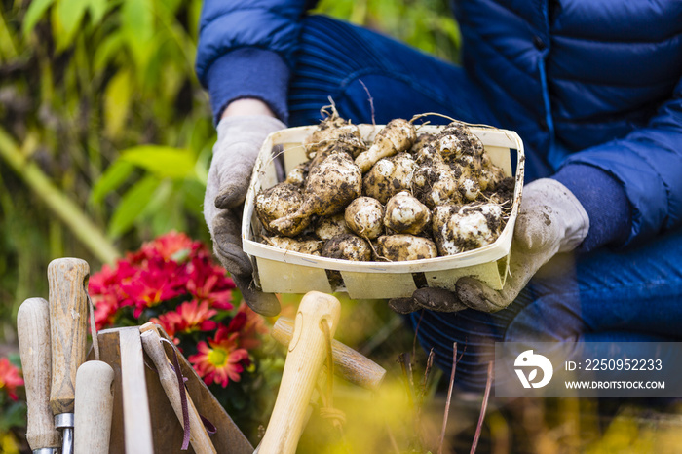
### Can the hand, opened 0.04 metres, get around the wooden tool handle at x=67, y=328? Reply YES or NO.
YES

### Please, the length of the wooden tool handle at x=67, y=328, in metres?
0.126 metres

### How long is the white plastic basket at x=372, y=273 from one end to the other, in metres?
0.238 metres

